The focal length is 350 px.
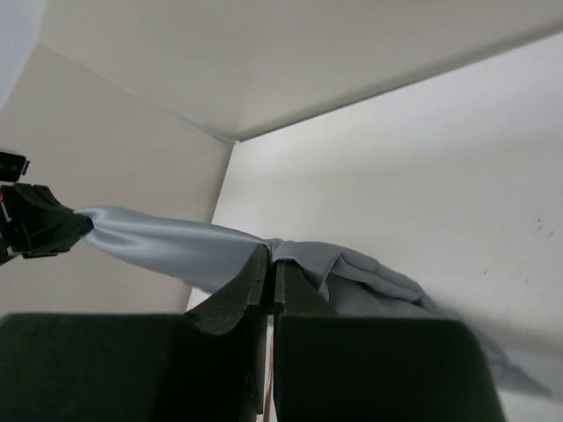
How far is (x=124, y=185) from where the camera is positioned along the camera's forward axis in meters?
0.884

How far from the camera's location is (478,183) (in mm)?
494

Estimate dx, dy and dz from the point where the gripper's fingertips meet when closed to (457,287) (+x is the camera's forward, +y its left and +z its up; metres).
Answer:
(0.315, -0.234, -0.088)

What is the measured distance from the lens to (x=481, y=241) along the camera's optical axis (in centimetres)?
46.3

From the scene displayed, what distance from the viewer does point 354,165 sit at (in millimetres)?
681

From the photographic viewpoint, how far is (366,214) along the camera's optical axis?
618 millimetres

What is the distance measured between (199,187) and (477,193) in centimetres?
76.3

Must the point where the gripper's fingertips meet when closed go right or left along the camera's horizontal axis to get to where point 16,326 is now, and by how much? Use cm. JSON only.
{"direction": "left", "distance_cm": 2.0}

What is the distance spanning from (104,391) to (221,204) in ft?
3.289

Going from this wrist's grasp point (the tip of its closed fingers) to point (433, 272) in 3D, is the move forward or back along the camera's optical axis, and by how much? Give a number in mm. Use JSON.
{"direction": "forward", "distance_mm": 345}

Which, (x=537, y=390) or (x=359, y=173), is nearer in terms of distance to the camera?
(x=537, y=390)

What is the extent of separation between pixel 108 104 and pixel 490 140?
852 millimetres

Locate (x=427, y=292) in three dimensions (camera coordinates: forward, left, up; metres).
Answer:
(0.491, -0.197, -0.120)

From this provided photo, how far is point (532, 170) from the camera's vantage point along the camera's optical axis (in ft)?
1.478

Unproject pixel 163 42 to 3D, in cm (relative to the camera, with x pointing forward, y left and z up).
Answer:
(69.1, 25.5, 33.5)

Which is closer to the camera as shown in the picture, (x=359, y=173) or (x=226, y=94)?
(x=359, y=173)

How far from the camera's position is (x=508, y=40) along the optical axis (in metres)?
0.527

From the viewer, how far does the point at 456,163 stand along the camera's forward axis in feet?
1.734

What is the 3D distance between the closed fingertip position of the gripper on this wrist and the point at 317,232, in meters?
0.545

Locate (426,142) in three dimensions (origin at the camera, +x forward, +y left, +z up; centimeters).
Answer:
(58.2, -23.2, 11.1)

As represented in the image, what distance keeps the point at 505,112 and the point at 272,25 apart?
0.400 m

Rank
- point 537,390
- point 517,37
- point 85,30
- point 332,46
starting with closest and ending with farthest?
point 537,390
point 517,37
point 332,46
point 85,30

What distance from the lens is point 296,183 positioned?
31.32 inches

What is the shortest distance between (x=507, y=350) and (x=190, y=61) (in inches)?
29.55

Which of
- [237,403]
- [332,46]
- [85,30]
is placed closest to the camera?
[237,403]

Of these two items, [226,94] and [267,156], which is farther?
[267,156]

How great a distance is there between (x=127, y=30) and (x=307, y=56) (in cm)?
36.0
